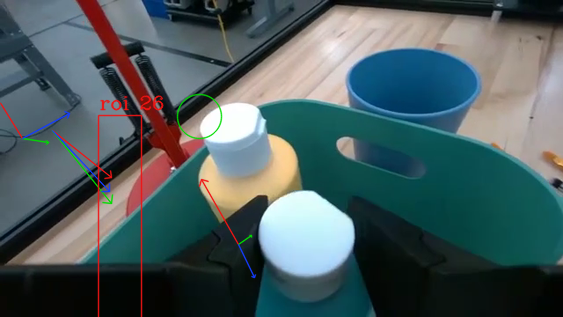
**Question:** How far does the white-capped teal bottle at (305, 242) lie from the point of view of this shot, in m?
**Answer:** 0.081 m

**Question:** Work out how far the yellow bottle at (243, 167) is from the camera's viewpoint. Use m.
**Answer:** 0.121 m

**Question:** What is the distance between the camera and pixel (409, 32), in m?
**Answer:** 0.493 m

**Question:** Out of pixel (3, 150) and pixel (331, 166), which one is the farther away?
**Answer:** pixel (3, 150)

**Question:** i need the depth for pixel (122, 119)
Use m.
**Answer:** 1.998 m

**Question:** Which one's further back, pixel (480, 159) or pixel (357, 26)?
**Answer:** pixel (357, 26)

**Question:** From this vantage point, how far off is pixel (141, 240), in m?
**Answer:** 0.158 m

